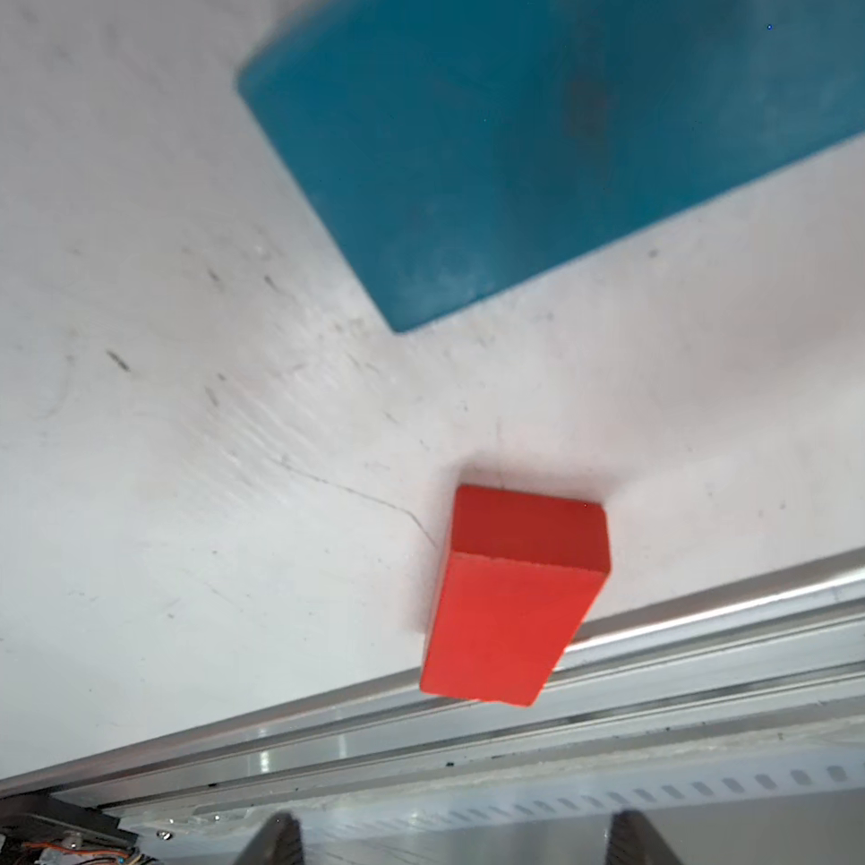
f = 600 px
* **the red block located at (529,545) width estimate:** 3.0 cm
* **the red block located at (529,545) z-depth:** 11.1 cm
